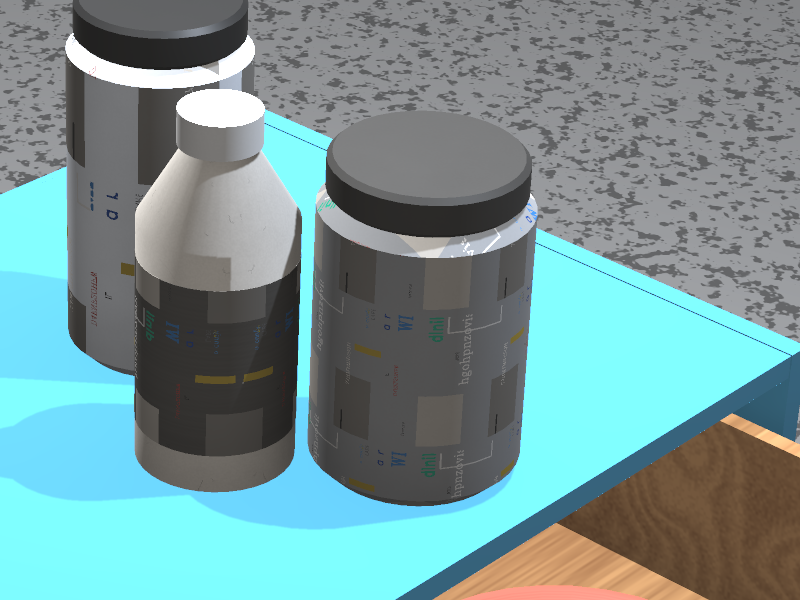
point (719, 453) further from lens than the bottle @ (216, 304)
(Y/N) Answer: Y.
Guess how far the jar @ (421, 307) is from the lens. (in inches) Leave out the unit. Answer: 40.7
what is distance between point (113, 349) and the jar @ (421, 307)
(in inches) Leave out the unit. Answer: 6.1
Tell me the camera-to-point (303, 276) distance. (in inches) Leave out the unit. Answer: 48.1
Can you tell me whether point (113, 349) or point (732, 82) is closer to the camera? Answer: point (113, 349)
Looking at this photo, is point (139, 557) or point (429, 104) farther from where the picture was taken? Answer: point (429, 104)
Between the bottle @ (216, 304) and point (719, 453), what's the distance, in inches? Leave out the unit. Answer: 10.1
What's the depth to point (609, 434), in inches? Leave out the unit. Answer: 44.4
